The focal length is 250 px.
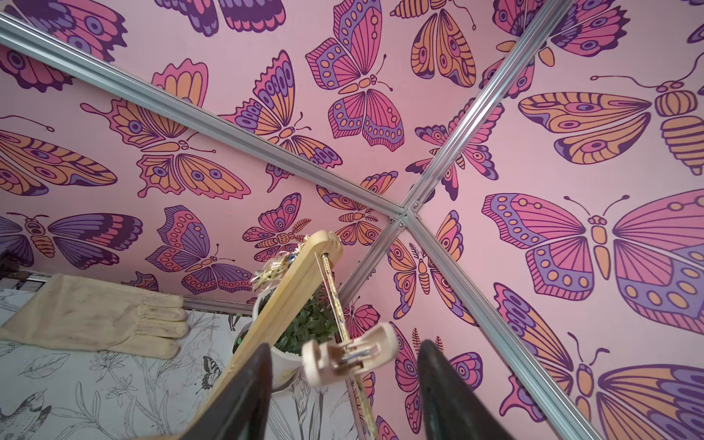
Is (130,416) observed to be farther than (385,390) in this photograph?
No

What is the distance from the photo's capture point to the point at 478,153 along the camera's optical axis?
55.1 centimetres

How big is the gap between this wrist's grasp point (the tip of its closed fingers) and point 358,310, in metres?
0.672

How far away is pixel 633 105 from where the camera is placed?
1.191 feet

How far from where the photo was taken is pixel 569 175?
1.316 ft

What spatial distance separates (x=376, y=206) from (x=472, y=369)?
0.357 meters

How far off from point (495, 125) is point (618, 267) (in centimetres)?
32.4

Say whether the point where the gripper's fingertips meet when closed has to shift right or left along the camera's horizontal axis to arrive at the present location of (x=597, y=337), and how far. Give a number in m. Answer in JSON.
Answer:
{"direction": "right", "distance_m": 0.333}

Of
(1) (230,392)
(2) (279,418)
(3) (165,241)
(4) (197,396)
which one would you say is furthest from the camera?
(3) (165,241)

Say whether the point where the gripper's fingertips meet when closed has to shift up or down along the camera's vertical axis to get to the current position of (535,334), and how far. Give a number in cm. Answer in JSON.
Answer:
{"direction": "down", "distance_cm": 12.0}

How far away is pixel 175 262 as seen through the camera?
1.866 ft

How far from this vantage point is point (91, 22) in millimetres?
343

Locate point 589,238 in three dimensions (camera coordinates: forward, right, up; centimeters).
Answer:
(36.1, 35.6, -3.2)

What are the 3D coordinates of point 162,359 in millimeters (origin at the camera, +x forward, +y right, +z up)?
(468, -346, -254)

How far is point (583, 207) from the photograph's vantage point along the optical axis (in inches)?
14.84

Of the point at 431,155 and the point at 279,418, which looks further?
the point at 431,155

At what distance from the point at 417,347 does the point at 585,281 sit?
1.049ft

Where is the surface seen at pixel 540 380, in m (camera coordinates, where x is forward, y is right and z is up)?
(0.339, 0.267, -0.211)

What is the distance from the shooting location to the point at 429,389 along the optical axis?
0.278 ft

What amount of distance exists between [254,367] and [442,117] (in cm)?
60.1

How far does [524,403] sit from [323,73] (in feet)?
1.952

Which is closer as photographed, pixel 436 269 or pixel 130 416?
pixel 130 416

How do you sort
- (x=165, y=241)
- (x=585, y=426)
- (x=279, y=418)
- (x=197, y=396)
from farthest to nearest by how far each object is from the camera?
(x=165, y=241) → (x=279, y=418) → (x=197, y=396) → (x=585, y=426)

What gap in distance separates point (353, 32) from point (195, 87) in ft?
0.929

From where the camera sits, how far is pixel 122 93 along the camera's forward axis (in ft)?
1.212

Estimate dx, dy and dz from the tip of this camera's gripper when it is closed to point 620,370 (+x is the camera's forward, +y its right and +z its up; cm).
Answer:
(20.8, 33.7, -12.6)

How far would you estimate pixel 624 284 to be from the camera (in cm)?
32.1
